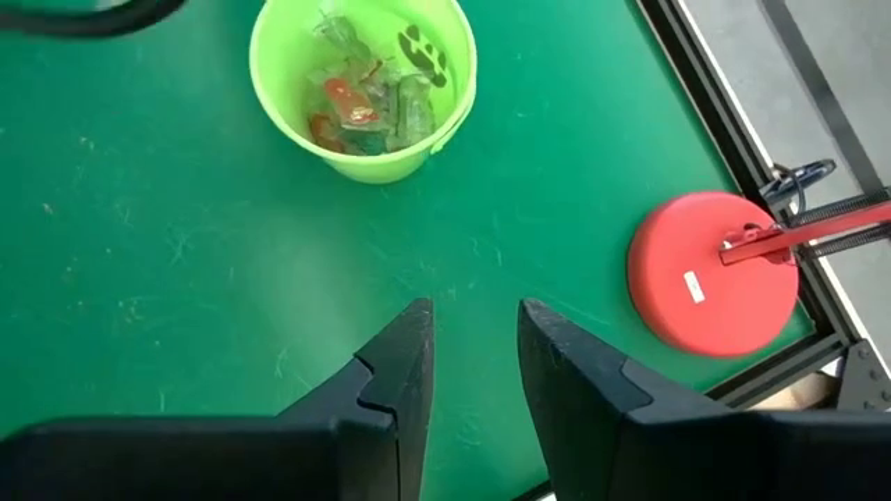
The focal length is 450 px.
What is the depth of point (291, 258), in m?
0.39
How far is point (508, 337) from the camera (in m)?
0.39
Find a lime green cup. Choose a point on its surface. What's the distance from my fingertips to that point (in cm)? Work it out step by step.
Where the fingertips would meet: pixel (486, 325), depth ≈ 10.9 cm
Lime green cup: pixel (415, 34), depth ≈ 36.1 cm
Ahead = object depth - fingertip depth = 36.1 - 10.9 = 25.2 cm
Right of the fingertips ≈ -3.2 cm
Down from the fingertips ≈ -18.9 cm
Total distance = sqrt(ahead^2 + right^2 + down^2) = sqrt(25.2^2 + (-3.2)^2 + (-18.9)^2) = 31.7 cm
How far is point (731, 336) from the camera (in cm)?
38.3
